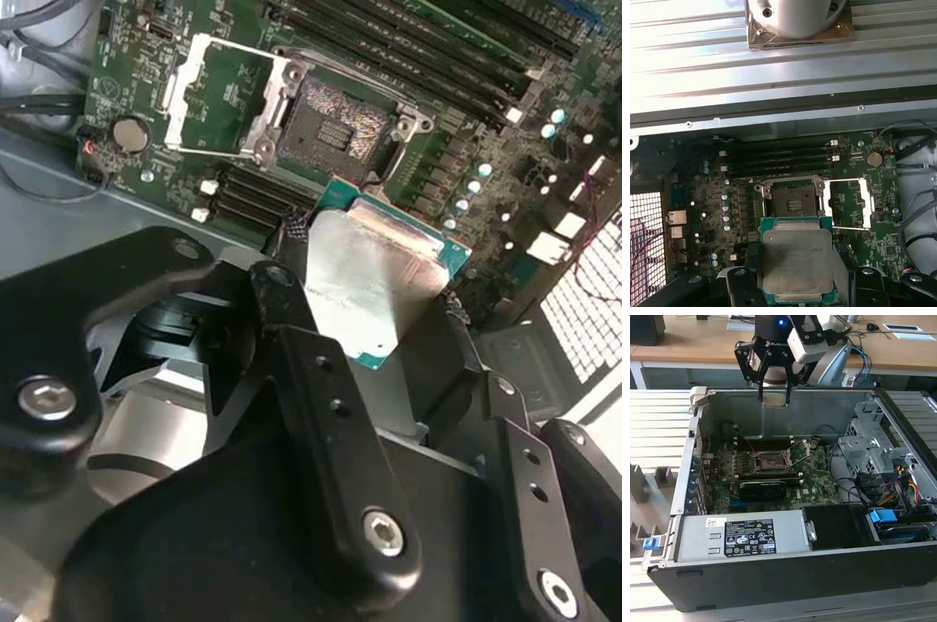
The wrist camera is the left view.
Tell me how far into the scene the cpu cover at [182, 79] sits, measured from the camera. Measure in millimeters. Somewhere near 252 mm.
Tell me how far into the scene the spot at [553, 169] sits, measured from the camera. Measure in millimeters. Somewhere near 312 mm.
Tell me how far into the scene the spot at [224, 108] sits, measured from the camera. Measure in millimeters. Somewhere near 306 mm.
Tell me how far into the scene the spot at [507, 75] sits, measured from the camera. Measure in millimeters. Somewhere near 282 mm.
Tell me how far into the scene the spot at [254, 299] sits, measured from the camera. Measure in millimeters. Somewhere near 102 mm.
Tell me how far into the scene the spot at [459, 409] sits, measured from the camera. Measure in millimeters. Somewhere near 114 mm.
